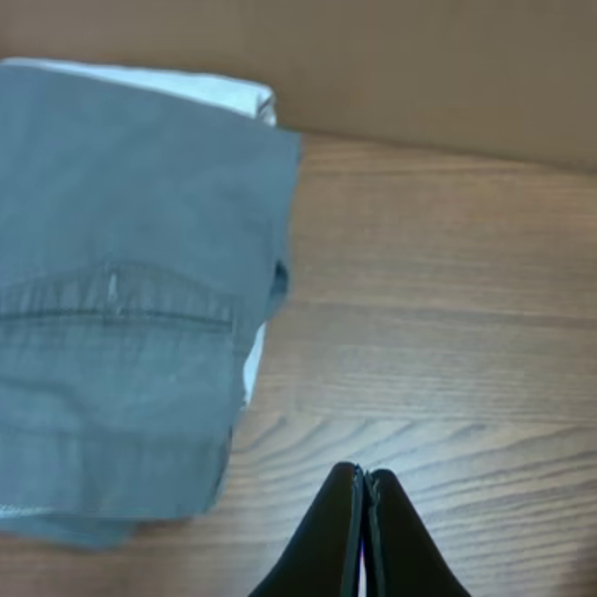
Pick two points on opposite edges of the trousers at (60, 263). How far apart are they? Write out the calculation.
Physical size ≈ 26.2 cm
Edge pixels: (50, 535), (68, 74)
Size in pixels = √((68 − 50)² + (535 − 74)²) = 461 px
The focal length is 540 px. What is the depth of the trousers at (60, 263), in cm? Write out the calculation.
Distance = focal length × physical size / size in pixels = 540 × 26.2 / 461 = 30.7 cm
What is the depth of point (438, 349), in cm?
41.9
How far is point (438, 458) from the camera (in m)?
0.383
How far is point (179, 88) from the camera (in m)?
0.379
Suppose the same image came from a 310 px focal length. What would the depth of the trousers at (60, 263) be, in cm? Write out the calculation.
Distance = focal length × physical size / size in pixels = 310 × 26.2 / 461 = 17.6 cm
